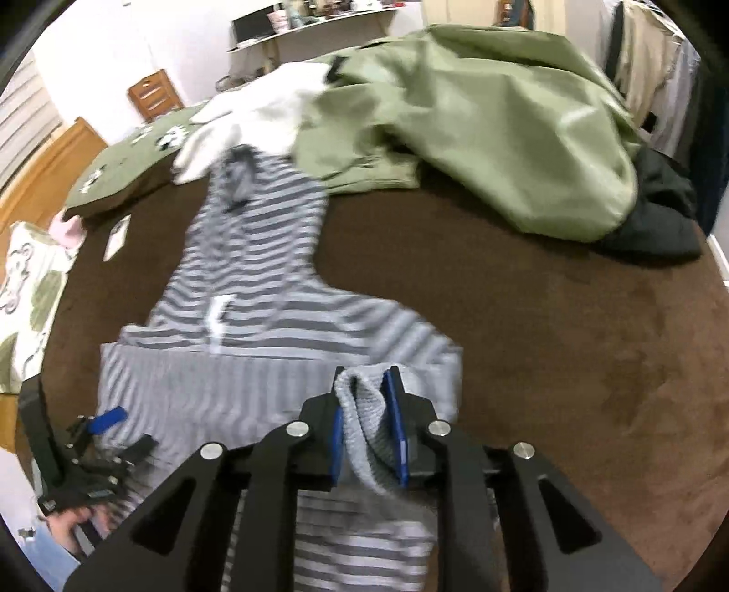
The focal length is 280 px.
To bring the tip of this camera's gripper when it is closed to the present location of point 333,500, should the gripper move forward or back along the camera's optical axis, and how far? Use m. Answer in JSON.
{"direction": "forward", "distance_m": 0.044}

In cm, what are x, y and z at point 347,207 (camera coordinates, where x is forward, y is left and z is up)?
(35.7, 2.0, 12.8)

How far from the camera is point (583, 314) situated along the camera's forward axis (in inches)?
8.45

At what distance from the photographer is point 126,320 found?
1.166 feet

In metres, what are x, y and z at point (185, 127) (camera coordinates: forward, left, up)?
(0.516, 0.467, 0.465)

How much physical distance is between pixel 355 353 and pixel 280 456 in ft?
0.558

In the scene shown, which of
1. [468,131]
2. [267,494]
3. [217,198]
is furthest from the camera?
[217,198]

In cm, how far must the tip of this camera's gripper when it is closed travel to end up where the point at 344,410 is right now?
3.7

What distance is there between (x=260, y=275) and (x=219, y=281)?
0.199 feet

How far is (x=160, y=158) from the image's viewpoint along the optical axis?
520 mm

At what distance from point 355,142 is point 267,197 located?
6.48 inches

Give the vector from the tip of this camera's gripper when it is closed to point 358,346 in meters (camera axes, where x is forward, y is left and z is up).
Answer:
(0.106, 0.005, 0.001)

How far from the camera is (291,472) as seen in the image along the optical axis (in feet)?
0.203

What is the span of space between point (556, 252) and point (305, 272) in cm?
27.5

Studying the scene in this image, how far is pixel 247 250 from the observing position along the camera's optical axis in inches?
13.53

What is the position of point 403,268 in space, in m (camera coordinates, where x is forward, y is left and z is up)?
(0.288, -0.042, 0.037)

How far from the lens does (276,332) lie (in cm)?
26.2

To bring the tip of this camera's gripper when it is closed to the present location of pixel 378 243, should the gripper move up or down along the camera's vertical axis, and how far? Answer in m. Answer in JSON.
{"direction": "up", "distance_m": 0.105}

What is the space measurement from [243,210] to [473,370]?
357 millimetres

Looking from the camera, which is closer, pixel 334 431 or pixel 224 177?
pixel 334 431

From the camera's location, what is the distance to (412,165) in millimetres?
342

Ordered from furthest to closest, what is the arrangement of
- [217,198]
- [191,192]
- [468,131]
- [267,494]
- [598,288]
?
[191,192]
[217,198]
[468,131]
[598,288]
[267,494]

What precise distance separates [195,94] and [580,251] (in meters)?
2.396

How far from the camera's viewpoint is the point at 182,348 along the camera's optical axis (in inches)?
11.14

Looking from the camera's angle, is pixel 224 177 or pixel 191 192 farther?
pixel 191 192

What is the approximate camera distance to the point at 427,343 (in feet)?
0.758

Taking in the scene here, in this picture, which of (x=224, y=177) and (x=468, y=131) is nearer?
(x=468, y=131)
